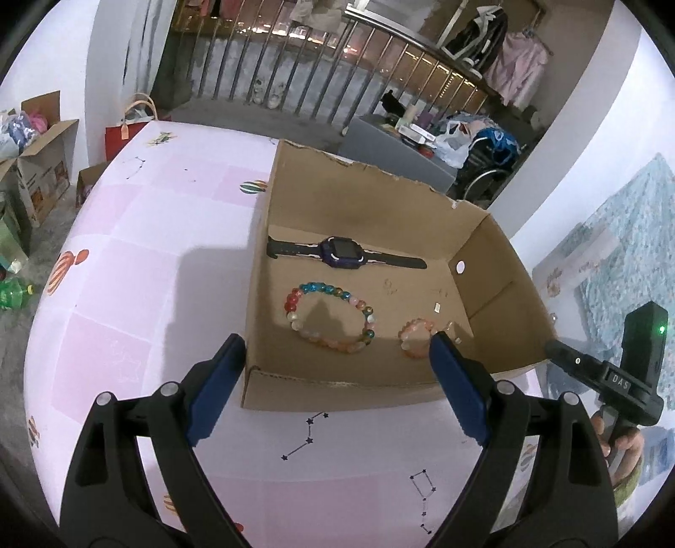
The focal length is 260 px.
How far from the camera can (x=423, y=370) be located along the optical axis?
10.19 inches

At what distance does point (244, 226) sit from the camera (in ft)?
0.96

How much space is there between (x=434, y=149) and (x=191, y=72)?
6.667 ft

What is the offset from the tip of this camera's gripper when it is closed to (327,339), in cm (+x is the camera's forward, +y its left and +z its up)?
(11.0, 1.2, -3.2)

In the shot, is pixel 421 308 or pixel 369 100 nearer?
pixel 421 308

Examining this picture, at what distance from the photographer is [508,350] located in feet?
0.83

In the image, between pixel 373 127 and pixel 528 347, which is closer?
pixel 528 347

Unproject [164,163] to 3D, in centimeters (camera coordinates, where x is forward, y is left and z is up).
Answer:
(30.8, 26.9, 16.3)

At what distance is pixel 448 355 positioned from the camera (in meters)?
0.09

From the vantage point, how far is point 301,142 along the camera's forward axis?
5.318 feet

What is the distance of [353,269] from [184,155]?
0.33 m

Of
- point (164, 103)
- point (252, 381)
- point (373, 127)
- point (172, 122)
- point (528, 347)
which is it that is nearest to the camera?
point (252, 381)

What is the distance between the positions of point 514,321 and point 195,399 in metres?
0.32

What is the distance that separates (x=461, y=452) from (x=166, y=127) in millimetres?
693

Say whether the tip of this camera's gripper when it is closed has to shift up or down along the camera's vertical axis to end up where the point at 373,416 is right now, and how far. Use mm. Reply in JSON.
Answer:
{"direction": "down", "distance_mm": 98}

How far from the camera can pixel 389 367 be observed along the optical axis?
0.810 feet

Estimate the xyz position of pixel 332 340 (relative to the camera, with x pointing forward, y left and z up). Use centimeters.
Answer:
(24.1, 0.7, -6.8)

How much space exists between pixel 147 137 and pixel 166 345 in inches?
16.04

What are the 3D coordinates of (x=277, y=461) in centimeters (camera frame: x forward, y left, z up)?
(15.5, 4.8, -14.7)

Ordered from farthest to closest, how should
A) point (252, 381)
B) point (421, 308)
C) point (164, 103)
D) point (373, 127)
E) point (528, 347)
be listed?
point (164, 103), point (373, 127), point (421, 308), point (528, 347), point (252, 381)

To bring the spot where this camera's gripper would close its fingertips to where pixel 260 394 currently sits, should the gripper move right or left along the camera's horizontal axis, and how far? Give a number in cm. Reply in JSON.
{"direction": "left", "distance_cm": 4.4}

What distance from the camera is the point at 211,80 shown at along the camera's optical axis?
5.049 feet

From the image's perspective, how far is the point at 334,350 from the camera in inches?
9.29

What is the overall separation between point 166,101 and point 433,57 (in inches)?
82.93

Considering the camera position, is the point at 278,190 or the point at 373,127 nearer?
the point at 278,190

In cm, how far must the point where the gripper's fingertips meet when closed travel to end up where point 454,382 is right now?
6.4

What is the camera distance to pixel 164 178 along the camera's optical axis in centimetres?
29.1
